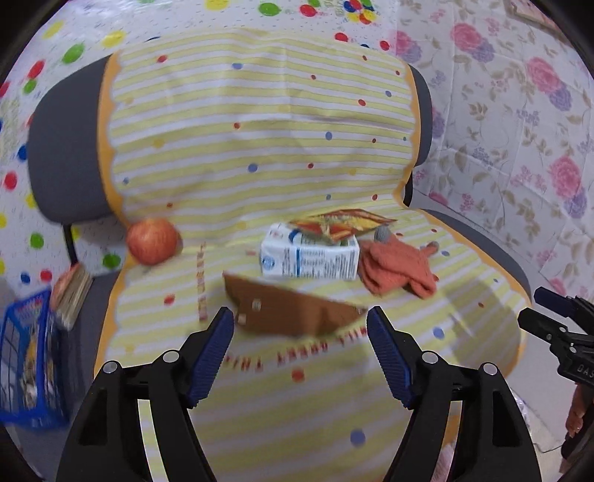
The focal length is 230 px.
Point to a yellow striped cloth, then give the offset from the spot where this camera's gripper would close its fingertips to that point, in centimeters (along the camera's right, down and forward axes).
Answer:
(259,148), offset (-5.6, -18.6, 17.2)

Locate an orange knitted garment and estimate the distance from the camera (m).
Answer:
(397, 270), 0.229 m

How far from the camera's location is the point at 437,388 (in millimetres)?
55

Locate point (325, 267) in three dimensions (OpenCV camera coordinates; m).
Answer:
(0.029, 0.016, 0.247)

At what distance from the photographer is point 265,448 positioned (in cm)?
11.6

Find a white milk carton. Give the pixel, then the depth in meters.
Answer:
[310,257], 0.241 meters

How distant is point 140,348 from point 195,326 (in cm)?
6.7

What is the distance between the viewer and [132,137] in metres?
0.221

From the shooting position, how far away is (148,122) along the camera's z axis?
0.221 meters

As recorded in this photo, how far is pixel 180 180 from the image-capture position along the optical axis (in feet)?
0.918

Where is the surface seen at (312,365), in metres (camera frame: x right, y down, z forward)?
(0.011, 0.090, 0.168)

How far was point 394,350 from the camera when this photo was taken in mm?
80

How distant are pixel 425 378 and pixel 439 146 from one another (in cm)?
72.8

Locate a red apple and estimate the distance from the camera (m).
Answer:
[152,241], 0.266 m

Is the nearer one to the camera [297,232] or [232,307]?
[232,307]

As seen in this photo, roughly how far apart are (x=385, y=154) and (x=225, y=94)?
1.025 feet

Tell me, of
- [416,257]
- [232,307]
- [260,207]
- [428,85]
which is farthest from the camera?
[428,85]

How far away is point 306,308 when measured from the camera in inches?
7.97

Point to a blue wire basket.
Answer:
(29, 356)

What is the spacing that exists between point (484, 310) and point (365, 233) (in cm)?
19.7

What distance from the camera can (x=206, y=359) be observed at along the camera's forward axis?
78mm

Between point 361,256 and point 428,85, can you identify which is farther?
point 428,85
